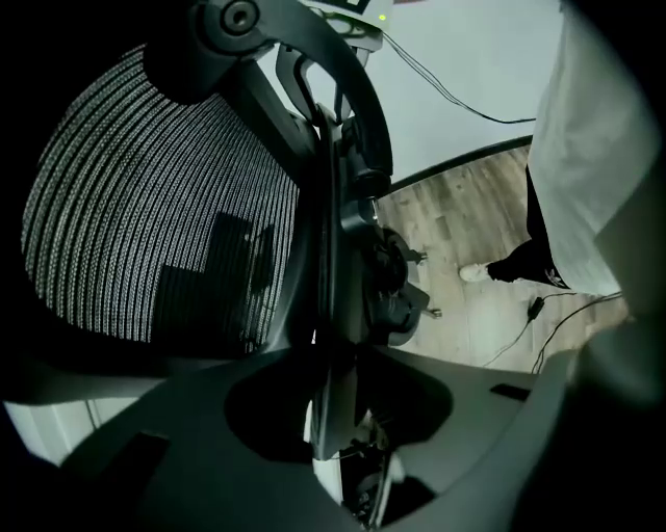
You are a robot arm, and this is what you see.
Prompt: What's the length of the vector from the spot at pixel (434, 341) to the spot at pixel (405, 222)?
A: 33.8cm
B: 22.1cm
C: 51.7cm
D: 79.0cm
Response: D

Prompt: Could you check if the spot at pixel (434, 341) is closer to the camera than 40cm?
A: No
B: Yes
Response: A

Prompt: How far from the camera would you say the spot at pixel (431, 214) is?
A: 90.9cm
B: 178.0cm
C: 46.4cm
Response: A

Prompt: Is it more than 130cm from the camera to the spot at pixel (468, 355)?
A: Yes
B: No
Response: B

